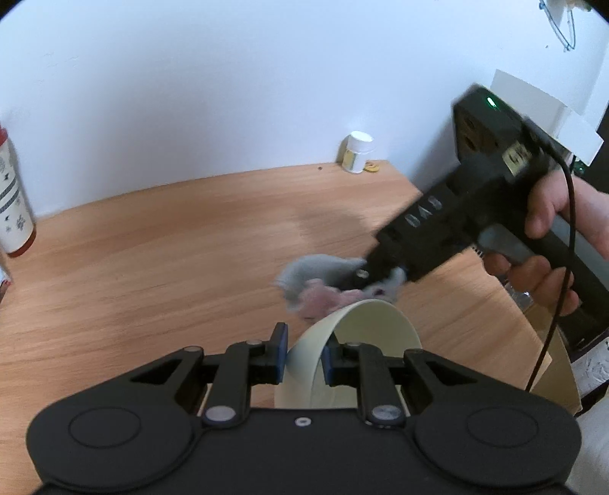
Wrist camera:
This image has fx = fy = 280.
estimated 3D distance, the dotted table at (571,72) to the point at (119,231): not found
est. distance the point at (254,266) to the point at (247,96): 23.5 cm
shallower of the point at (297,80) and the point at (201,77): the point at (201,77)
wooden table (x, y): (152,244)
